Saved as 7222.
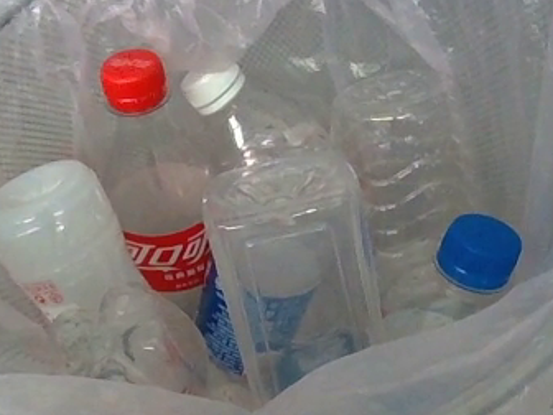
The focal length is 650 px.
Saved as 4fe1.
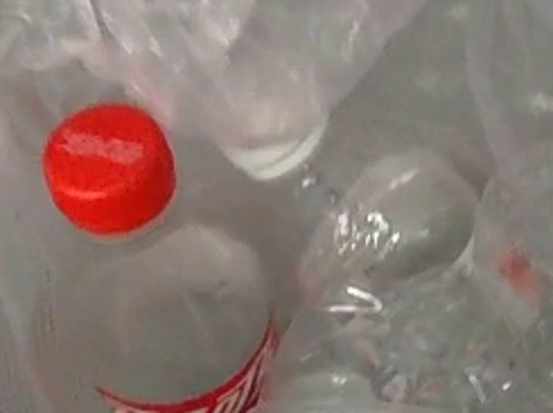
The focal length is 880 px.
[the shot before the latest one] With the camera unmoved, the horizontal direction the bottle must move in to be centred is right.
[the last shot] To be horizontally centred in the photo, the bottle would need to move right.
